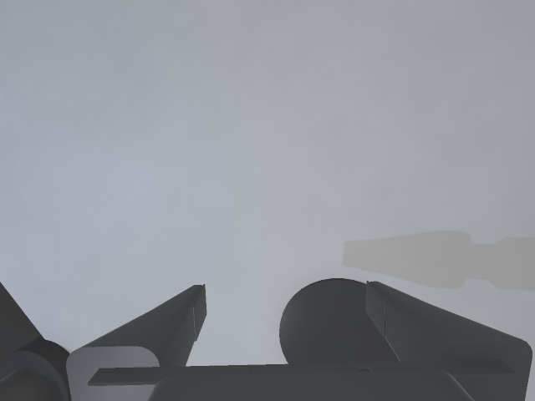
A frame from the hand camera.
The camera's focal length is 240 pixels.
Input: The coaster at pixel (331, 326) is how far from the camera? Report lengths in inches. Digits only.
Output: 7.7
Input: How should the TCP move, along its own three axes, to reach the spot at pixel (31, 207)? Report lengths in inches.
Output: 9.8 left / 1.0 up / 4.8 forward
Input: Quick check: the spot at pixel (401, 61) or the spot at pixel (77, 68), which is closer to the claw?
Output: spot at pixel (401, 61)
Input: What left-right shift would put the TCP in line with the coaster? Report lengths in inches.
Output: 1.7 right
